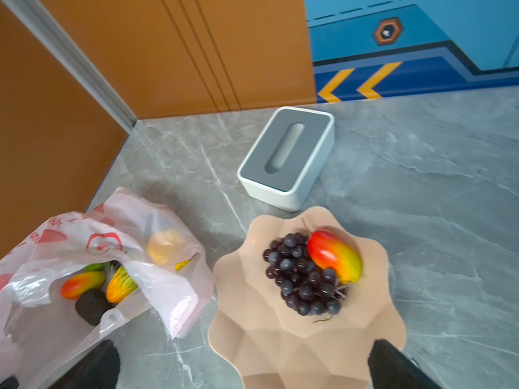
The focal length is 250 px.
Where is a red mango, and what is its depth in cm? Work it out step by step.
Position in the image: (330, 253)
Endpoints: (325, 268), (345, 243)
Apparent size = sqrt((345 - 325)**2 + (268 - 243)**2) = 32 px
Actual size ~ 4.1 cm
Distance = focal length * actual size / apparent size = 250 * 4.1 / 32 = 32.0 cm
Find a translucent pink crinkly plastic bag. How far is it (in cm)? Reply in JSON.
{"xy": [128, 235], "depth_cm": 43.4}
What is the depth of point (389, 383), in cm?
8.3
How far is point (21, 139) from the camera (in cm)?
59.3
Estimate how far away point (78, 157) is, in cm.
71.3
